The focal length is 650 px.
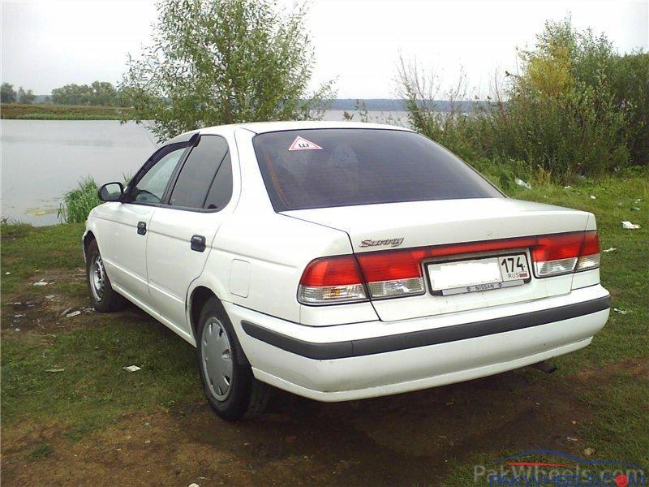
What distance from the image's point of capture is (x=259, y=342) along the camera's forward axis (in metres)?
2.96

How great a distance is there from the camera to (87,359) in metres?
4.56

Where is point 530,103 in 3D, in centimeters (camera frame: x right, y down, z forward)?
(451, -307, 1423)

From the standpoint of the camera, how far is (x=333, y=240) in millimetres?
2689

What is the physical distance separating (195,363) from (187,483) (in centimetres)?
157

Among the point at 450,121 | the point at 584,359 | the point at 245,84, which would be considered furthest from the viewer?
the point at 450,121

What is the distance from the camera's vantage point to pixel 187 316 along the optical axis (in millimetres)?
3738

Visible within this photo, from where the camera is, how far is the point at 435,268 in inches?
112

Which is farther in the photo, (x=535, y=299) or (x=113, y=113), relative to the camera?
(x=113, y=113)

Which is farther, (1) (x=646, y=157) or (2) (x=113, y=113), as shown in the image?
(1) (x=646, y=157)

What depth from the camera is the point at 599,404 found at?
3.59 metres

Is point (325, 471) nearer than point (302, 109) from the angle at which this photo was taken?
Yes

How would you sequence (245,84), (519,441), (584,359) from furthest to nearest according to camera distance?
(245,84), (584,359), (519,441)

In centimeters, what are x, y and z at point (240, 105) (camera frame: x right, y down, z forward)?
(-136, -223, 1051)

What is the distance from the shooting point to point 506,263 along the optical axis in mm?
3008

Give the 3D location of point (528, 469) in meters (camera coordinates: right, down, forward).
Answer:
(0.92, 1.02, 2.93)

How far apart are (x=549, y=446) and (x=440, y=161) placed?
1.69m

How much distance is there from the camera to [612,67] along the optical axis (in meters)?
16.1

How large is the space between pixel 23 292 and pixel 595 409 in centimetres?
544

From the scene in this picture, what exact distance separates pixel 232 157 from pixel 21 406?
1888mm

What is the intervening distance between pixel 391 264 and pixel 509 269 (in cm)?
64

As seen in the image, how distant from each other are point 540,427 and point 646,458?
0.53 m

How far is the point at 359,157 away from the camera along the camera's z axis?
11.9 ft
